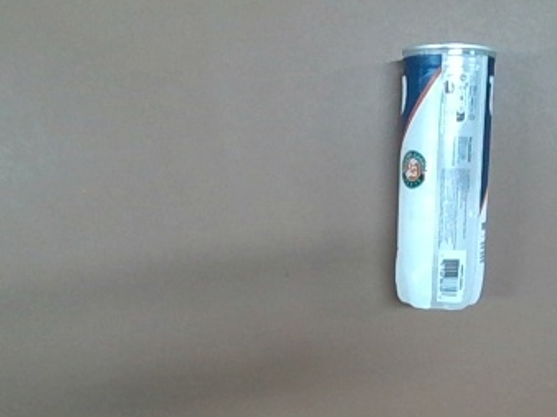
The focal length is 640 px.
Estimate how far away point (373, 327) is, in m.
0.607
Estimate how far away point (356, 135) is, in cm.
56.9
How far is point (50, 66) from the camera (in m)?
0.558
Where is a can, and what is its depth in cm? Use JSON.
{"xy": [449, 78], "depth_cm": 48.8}
